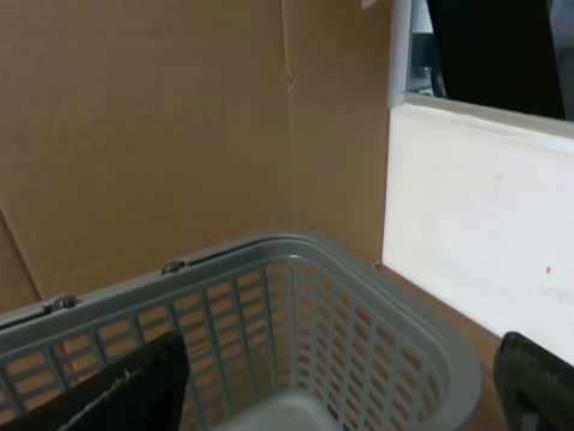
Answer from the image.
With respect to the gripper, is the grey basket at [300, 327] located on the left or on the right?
left

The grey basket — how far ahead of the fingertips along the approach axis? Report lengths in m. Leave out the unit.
0.314

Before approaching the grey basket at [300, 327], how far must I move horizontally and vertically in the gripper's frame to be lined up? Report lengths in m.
left 0.049, down 0.275

